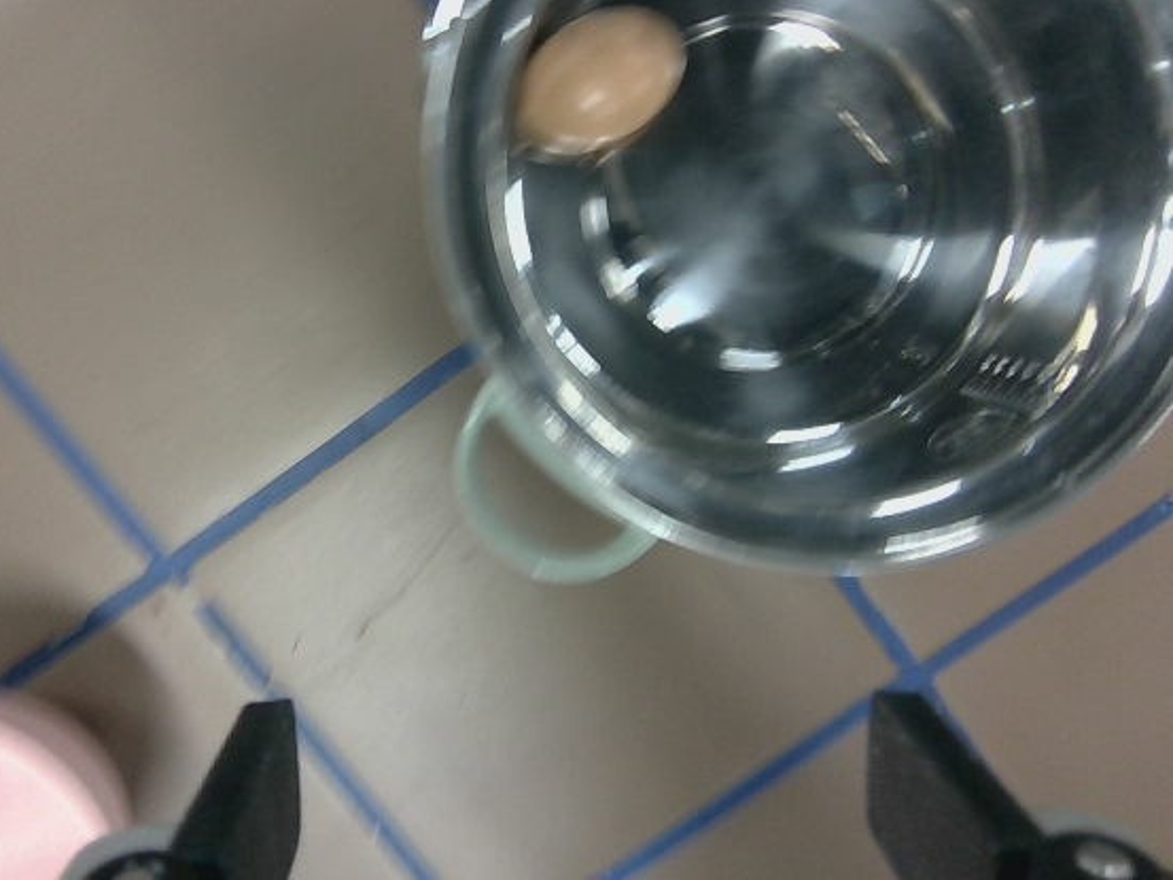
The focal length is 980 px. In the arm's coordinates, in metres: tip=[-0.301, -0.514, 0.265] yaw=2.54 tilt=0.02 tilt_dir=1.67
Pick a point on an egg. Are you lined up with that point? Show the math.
Egg: at (605, 75)
Going straight down, the gripper lands at: (523, 434)
Error right in the picture: about 0.027 m
Error up in the picture: about 0.139 m
Picture right, in the arm's axes = (cos(yaw), sin(yaw)) = (cos(2.54), sin(2.54)) = (-0.824, 0.566)
Picture up, in the arm's axes = (-sin(yaw), cos(yaw)) = (-0.566, -0.824)
Move = error right * picture right + error up * picture up = 0.027 * (-0.824, 0.566) + 0.139 * (-0.566, -0.824) = (-0.101, -0.099) m
New position = tip + move = (-0.301, -0.514) + (-0.101, -0.099) = (-0.402, -0.613) m
Distance to move = sqrt((-0.101)^2 + (-0.099)^2) = 0.141 m
Lined up (within 0.02 m)? 0.141 >= 0.02, so no
